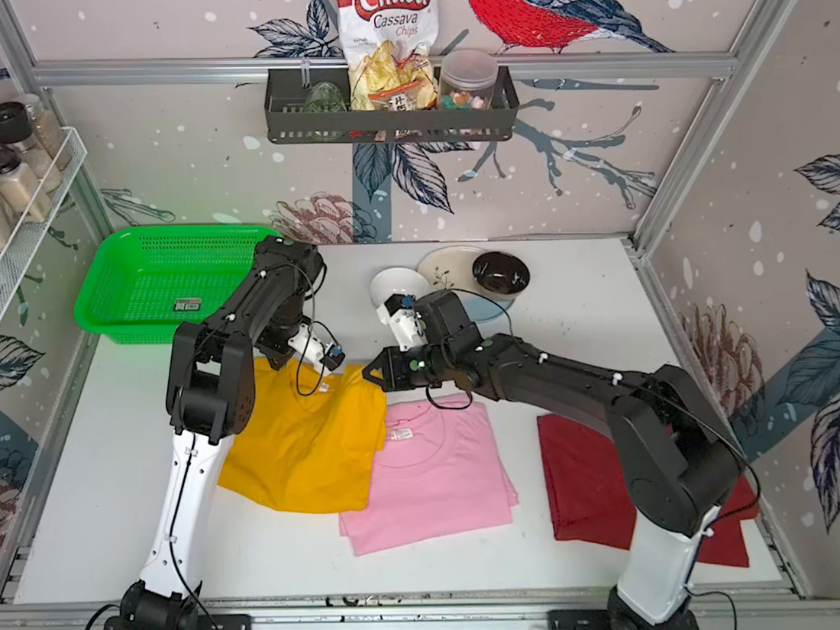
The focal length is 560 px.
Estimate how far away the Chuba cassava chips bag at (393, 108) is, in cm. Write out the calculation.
Opposite edges: (350, 111), (436, 104)
True span ≈ 14.6 cm
Apparent span = sqrt((436 - 350)^2 + (111 - 104)^2) = 86 px
Depth = focal length * true span / apparent span = 560 * 14.6 / 86 = 95.1 cm
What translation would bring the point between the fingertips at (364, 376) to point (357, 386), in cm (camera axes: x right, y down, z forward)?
-1.1, 1.6, -0.6
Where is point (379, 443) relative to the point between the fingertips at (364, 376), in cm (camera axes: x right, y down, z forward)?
2.3, 10.6, -1.6
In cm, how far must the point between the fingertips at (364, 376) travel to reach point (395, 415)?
11.4
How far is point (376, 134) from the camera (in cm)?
89.0
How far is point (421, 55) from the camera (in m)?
0.89
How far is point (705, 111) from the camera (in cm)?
101.1
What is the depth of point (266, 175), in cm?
113.5
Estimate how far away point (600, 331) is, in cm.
108.7
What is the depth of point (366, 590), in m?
0.80
